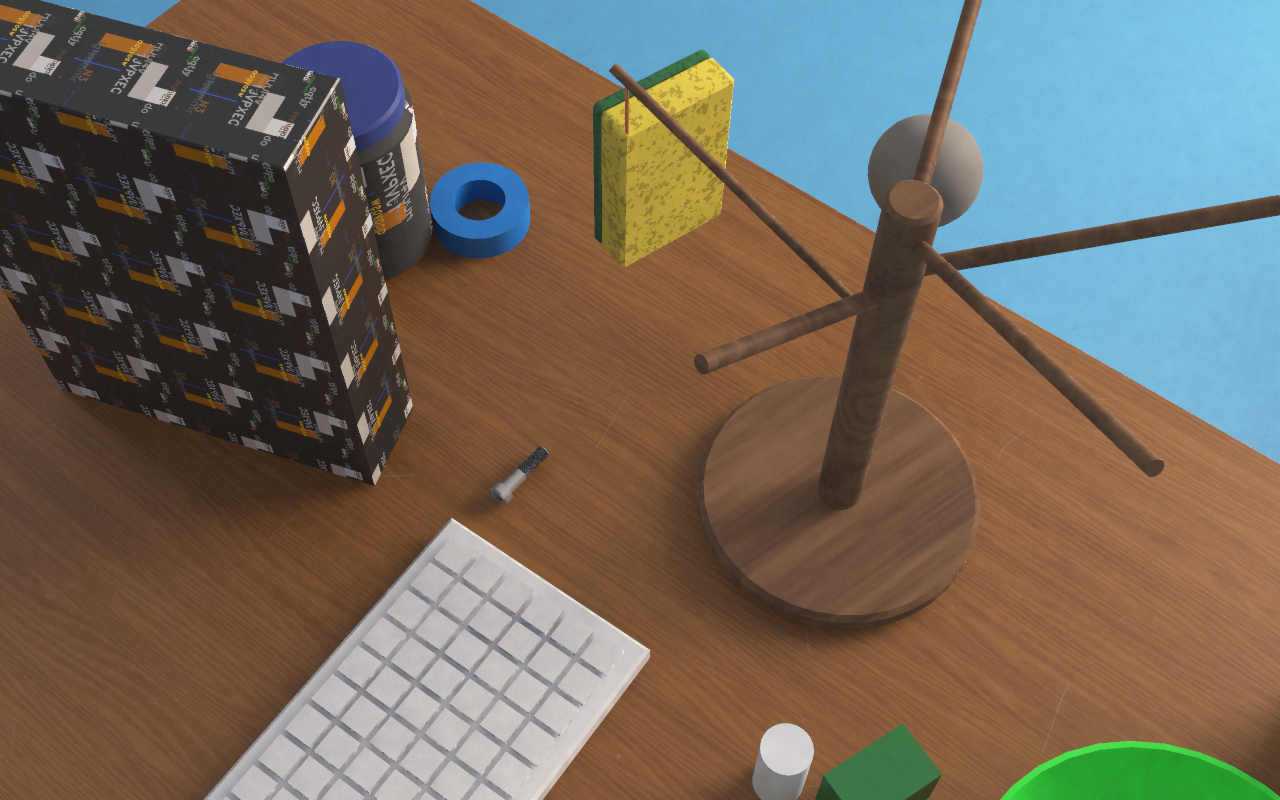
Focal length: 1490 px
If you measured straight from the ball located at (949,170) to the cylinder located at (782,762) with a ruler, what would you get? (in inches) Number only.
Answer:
12.3
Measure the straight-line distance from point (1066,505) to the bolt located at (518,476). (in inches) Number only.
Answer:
11.9
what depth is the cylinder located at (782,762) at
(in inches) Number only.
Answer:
27.2
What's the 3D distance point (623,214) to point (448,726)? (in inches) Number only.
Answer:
10.5
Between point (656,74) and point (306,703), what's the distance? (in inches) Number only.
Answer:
13.9
